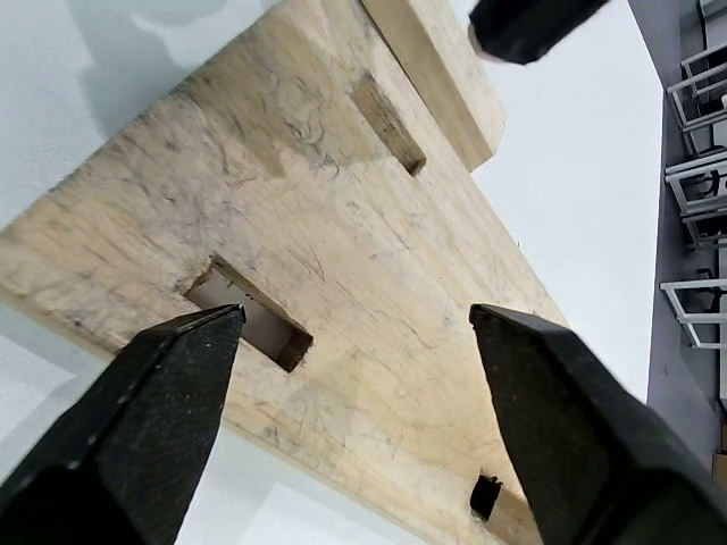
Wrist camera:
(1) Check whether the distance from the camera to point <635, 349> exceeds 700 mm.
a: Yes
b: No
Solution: b
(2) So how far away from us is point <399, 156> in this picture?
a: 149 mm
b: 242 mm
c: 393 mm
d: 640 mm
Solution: a
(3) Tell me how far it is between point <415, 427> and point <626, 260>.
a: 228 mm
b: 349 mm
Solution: b
